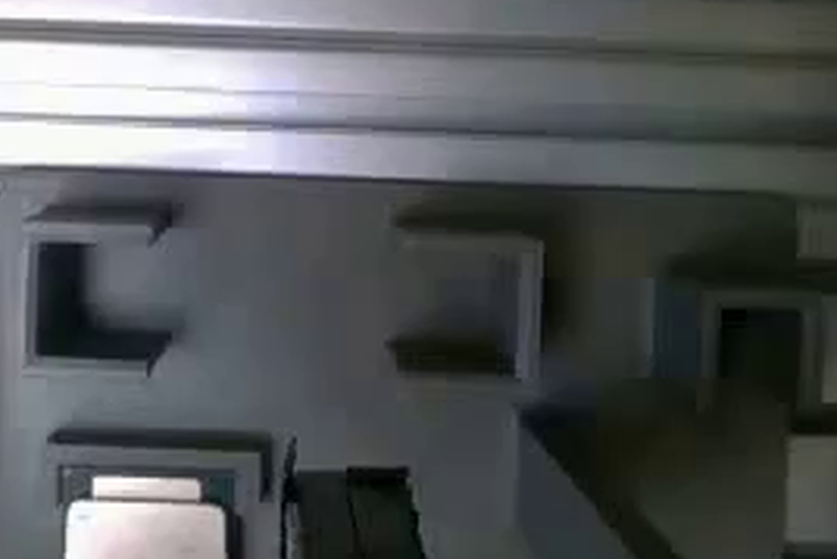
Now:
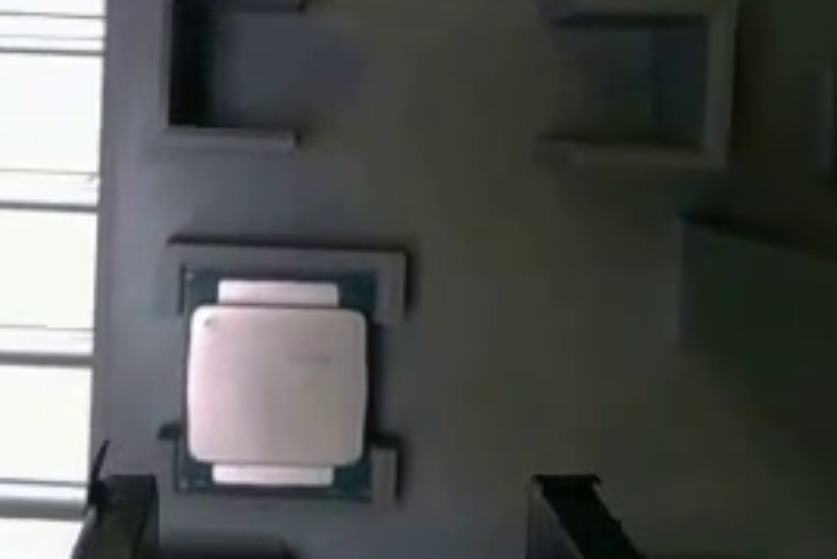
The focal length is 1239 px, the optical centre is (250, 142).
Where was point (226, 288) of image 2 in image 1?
[99, 484]
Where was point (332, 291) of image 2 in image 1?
[195, 487]
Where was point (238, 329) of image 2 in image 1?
[110, 521]
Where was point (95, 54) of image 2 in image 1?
out of view
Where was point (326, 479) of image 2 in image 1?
out of view
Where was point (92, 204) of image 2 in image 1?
out of view
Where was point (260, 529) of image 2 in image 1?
out of view
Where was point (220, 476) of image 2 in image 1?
out of view
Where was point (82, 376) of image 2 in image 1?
out of view
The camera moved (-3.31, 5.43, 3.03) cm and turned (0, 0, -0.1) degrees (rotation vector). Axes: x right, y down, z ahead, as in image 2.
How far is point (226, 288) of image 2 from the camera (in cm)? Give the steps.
Same point in image 1: (99, 484)
Lens distortion: small
Without the rotation = (99, 484) rotated by (0, 0, 0.1) degrees = (98, 484)
Parallax in y = 484 - 288 = 196 px
Pixels from centre = 484 - 142 = 342 px
Depth = (focal length · move down - pixels from centre · move ahead) / parallax = (1239 · 5.43 - 342 · 3.03) / 196 = (6727.77 - 1036.26) / 196 = 5691.51 / 196 = 29.0 cm
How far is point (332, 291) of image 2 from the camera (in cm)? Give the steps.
Same point in image 1: (195, 487)
Lens distortion: small
Without the rotation = (195, 487) rotated by (0, 0, 0.1) degrees = (194, 487)
Parallax in y = 487 - 291 = 196 px
Pixels from centre = 487 - 142 = 345 px
Depth = (focal length · move down - pixels from centre · move ahead) / parallax = (1239 · 5.43 - 345 · 3.03) / 196 = (6727.77 - 1045.35) / 196 = 5682.42 / 196 = 29.0 cm
